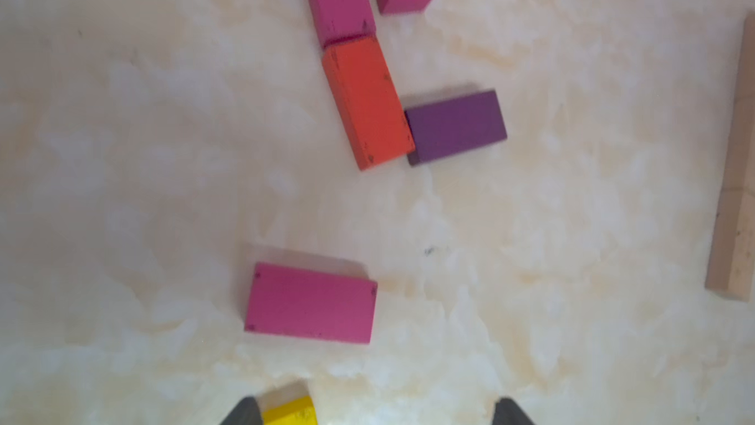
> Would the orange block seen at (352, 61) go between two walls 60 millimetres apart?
yes
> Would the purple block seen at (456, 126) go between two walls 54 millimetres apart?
yes
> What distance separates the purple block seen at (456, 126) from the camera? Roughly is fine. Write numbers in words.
two hundred ten millimetres
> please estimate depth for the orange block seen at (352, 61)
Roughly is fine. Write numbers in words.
one hundred ninety-three millimetres
